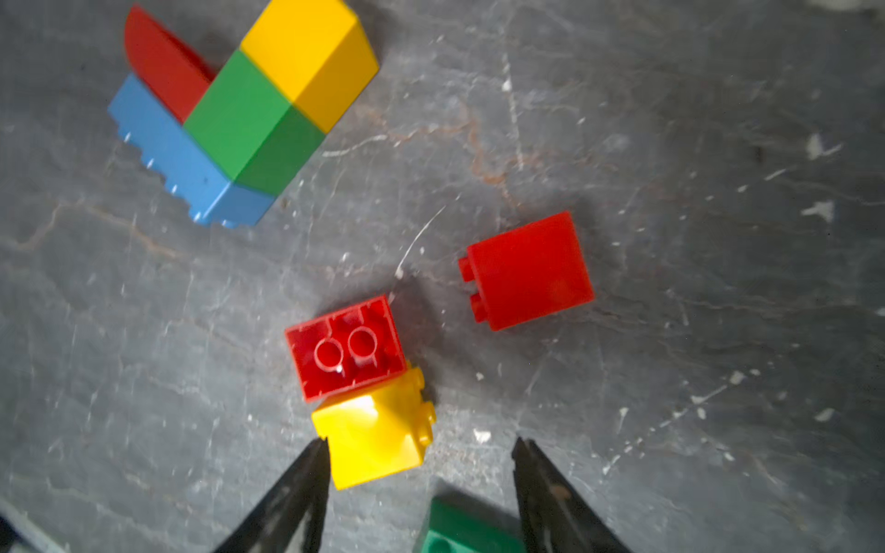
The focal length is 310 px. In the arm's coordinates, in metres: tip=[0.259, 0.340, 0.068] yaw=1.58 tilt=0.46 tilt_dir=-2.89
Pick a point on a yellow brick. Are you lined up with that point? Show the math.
Yellow brick: at (376, 421)
Spot straight below the gripper: (442, 387)
Error right in the image ≈ -0.024 m
Error up in the image ≈ -0.004 m
Image right, in the arm's axes = (cos(yaw), sin(yaw)) = (cos(1.58), sin(1.58)) = (-0.009, 1.000)
Image up, in the arm's axes = (-sin(yaw), cos(yaw)) = (-1.000, -0.009)
Move = error right × image right + error up × image up = -0.024 × (-0.009, 1.000) + (-0.004) × (-1.000, -0.009) = (0.004, -0.024) m
Target = tip + move = (0.259, 0.340) + (0.004, -0.024) = (0.263, 0.316) m
Distance to move = √(0.004² + (-0.024)²) = 0.024 m
Lined up (within 0.02 m)? 0.024 ≥ 0.02, so no
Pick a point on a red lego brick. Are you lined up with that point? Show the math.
Red lego brick: at (527, 267)
Spot straight below the gripper: (442, 387)
Error right in the image ≈ 0.032 m
Error up in the image ≈ 0.054 m
Image right, in the arm's axes = (cos(yaw), sin(yaw)) = (cos(1.58), sin(1.58)) = (-0.009, 1.000)
Image up, in the arm's axes = (-sin(yaw), cos(yaw)) = (-1.000, -0.009)
Move = error right × image right + error up × image up = 0.032 × (-0.009, 1.000) + 0.054 × (-1.000, -0.009) = (-0.054, 0.032) m
Target = tip + move = (0.259, 0.340) + (-0.054, 0.032) = (0.205, 0.372) m
Distance to move = √((-0.054)² + 0.032²) = 0.063 m
Lined up (within 0.02 m)? 0.063 ≥ 0.02, so no
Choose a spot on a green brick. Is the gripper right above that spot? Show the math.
Green brick: at (250, 129)
Spot straight below the gripper: (442, 387)
Error right in the image ≈ -0.075 m
Error up in the image ≈ 0.104 m
Image right, in the arm's axes = (cos(yaw), sin(yaw)) = (cos(1.58), sin(1.58)) = (-0.009, 1.000)
Image up, in the arm's axes = (-sin(yaw), cos(yaw)) = (-1.000, -0.009)
Move = error right × image right + error up × image up = -0.075 × (-0.009, 1.000) + 0.104 × (-1.000, -0.009) = (-0.103, -0.076) m
Target = tip + move = (0.259, 0.340) + (-0.103, -0.076) = (0.156, 0.264) m
Distance to move = √((-0.103)² + (-0.076)²) = 0.128 m
Lined up (within 0.02 m)? 0.128 ≥ 0.02, so no
